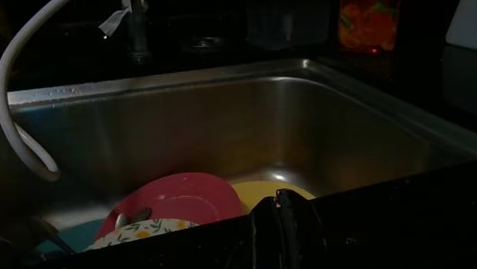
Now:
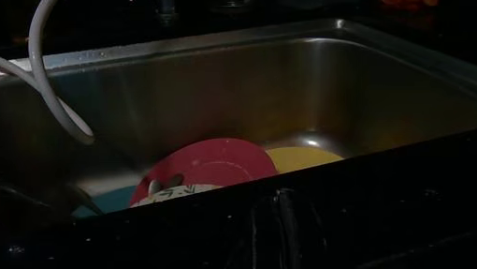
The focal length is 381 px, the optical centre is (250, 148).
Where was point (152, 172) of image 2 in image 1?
[120, 206]
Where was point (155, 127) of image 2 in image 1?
[125, 161]
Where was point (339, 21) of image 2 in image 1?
[305, 61]
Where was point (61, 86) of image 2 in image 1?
[30, 122]
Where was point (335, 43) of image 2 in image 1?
[299, 82]
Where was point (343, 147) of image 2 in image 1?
[309, 182]
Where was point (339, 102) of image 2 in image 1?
[304, 139]
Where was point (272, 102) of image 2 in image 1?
[241, 138]
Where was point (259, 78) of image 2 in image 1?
[228, 114]
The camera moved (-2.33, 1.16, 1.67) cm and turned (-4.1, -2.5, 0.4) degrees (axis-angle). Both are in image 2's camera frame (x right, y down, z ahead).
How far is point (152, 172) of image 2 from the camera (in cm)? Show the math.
Same point in image 1: (120, 206)
Lens distortion: small
With the camera's turn undone = (120, 206) rotated by (4.1, 2.5, -0.4) degrees = (140, 179)
Disparity in x = 140 − 152 = -12 px
Pixels from centre = 140 − 250 = -110 px
Depth = (focal length × move right − pixels from centre × move ahead) ÷ disparity = (381 × (-2.33) − (-110) × 1.67) ÷ (-12) = (-887.73 − (-183.7)) ÷ (-12) = -704.03 ÷ (-12) = 58.7 cm
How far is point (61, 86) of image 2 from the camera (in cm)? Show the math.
Same point in image 1: (30, 122)
Lens distortion: small
With the camera's turn undone = (30, 122) rotated by (4.1, 2.5, -0.4) degrees = (50, 97)
Disparity in x = 50 − 61 = -11 px
Pixels from centre = 50 − 250 = -200 px
Depth = (focal length × move right − pixels from centre × move ahead) ÷ disparity = (381 × (-2.33) − (-200) × 1.67) ÷ (-11) = (-887.73 − (-334)) ÷ (-11) = -553.73 ÷ (-11) = 50.3 cm
